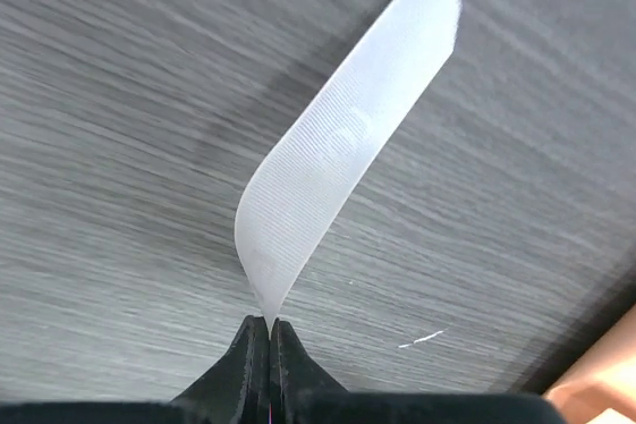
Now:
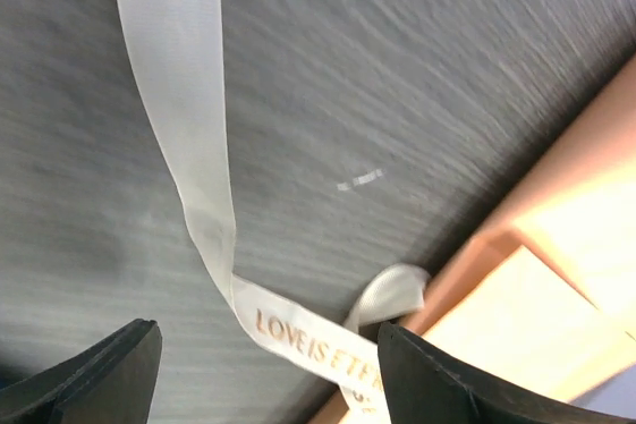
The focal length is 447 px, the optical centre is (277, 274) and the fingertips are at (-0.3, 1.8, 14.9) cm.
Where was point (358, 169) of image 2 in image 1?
[419, 331]
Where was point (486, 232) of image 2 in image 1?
[569, 385]
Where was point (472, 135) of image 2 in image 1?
[540, 293]
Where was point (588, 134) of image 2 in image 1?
out of view
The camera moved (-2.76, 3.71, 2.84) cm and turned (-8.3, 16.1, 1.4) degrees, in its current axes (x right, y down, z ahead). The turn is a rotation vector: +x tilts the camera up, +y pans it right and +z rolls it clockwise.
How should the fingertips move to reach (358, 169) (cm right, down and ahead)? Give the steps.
Match in image 1: (419, 331)
Lens distortion: small
Without the rotation = (419, 331) rotated by (8.3, -16.1, -1.4) degrees = (289, 263)
Parallax in y = 263 − 169 = 94 px
Pixels from centre = 263 − 274 = -11 px
Depth = (focal length × move down − pixels from centre × move ahead) ÷ parallax = (447 × 3.71 − (-11) × 2.84) ÷ 94 = (1658.37 − (-31.24)) ÷ 94 = 1689.61 ÷ 94 = 18.0 cm
Right of the camera = (x − centre x) × depth ÷ focal length = (358 − 277) × 18.0 ÷ 447 = 3.3 cm
Down from the camera = (y − centre y) × depth ÷ focal length = (169 − 274) × 18.0 ÷ 447 = -4.2 cm
From the fingertips = (right, down, depth) − fingertips = (3.3, -4.2, 18.0) − (-0.3, 1.8, 14.9) = (3.6, -6.0, 3.1) cm
Between the fingers? no
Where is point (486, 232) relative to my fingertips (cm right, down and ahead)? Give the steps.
Match in image 1: (569, 385)
Lens distortion: small
Without the rotation = (569, 385) rotated by (8.3, -16.1, -1.4) degrees = (411, 304)
Parallax in x = 411 − 486 = -75 px
Pixels from centre = 411 − 277 = 134 px
Depth = (focal length × move right − pixels from centre × move ahead) ÷ parallax = (447 × (-2.76) − 134 × 2.84) ÷ (-75) = (-1233.72 − 380.56) ÷ (-75) = -1614.28 ÷ (-75) = 21.5 cm
Right of the camera = (x − centre x) × depth ÷ focal length = (486 − 277) × 21.5 ÷ 447 = 10.1 cm
Down from the camera = (y − centre y) × depth ÷ focal length = (232 − 274) × 21.5 ÷ 447 = -2.0 cm
From the fingertips = (right, down, depth) − fingertips = (10.1, -2.0, 21.5) − (-0.3, 1.8, 14.9) = (10.4, -3.8, 6.6) cm
Between the fingers? no
